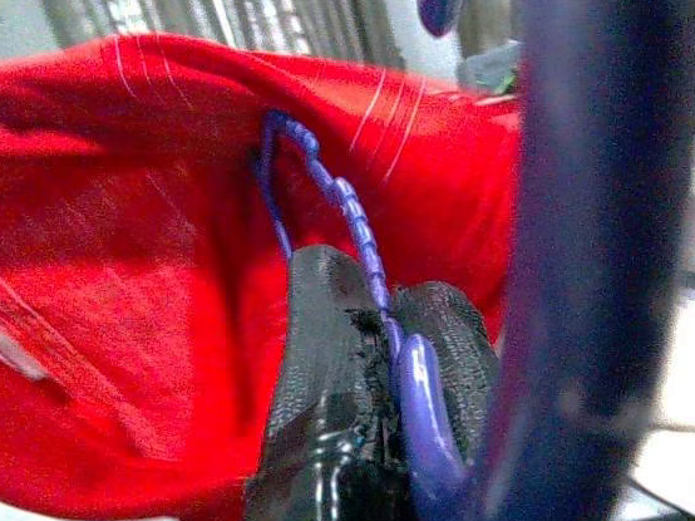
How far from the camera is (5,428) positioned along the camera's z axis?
209 mm

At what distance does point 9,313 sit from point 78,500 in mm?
84

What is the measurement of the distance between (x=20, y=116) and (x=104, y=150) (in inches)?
1.15

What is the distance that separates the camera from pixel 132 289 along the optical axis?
22.5 cm

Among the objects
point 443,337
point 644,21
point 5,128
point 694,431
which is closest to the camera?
point 644,21

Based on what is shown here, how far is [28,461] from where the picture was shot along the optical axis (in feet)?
0.681

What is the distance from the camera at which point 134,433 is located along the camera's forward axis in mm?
224

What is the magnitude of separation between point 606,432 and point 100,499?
0.218 m

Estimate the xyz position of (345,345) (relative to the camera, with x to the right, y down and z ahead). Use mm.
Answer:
(0, 11, 65)

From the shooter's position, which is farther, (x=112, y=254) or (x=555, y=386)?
(x=112, y=254)

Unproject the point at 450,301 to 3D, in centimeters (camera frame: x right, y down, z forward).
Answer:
(1.6, 0.6, 7.8)

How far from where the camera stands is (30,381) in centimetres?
22.0

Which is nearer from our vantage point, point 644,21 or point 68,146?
point 644,21

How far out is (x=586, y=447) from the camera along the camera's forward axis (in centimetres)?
5.2

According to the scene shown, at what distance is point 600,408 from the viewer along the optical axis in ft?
0.169

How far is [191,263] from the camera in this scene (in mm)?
220

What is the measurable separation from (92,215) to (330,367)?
18.3 centimetres
